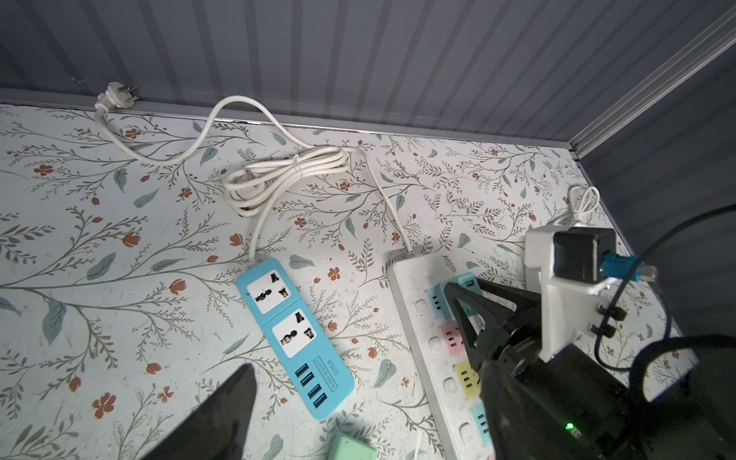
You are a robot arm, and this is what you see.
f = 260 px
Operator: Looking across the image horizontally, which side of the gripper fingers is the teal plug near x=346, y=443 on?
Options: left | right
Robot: left
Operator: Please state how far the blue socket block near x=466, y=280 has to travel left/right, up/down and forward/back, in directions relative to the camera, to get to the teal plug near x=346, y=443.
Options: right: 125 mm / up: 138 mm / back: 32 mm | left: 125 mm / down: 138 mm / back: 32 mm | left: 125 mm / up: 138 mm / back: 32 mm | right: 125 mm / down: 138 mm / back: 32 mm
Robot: left: 125 mm / down: 138 mm / back: 32 mm
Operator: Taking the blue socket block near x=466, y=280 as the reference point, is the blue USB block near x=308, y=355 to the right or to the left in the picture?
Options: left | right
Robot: left
